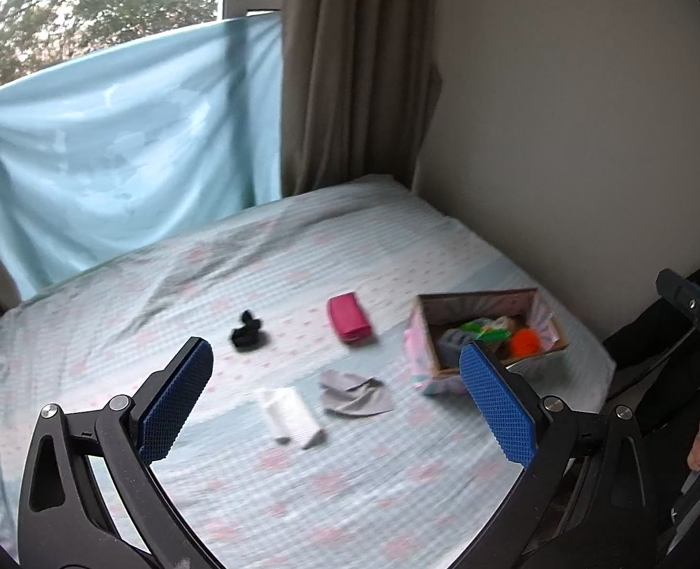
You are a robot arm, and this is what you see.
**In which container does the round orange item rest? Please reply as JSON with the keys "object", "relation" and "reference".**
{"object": "round orange item", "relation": "in", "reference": "open box"}

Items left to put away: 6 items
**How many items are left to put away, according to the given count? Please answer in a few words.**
6 items

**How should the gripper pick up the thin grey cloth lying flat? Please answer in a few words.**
Pinch a raised fold and lift gently.

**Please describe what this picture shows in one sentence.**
Two gripper fingers with blue pads extend over a patterned, cloth-covered surface holding a few small items and an open box, with a curtain and a partly covered window behind.

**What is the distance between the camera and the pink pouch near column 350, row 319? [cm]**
58.8

